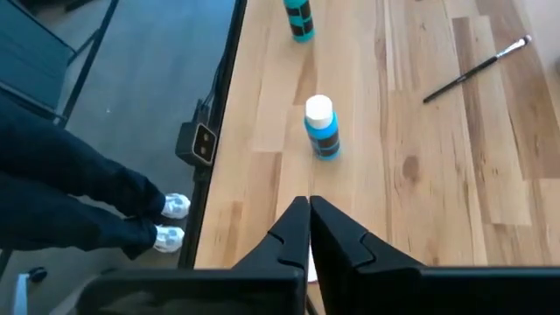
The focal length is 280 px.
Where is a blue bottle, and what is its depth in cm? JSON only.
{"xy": [321, 119], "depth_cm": 26.6}
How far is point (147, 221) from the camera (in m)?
1.19
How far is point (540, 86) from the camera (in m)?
0.33
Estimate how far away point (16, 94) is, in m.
1.50
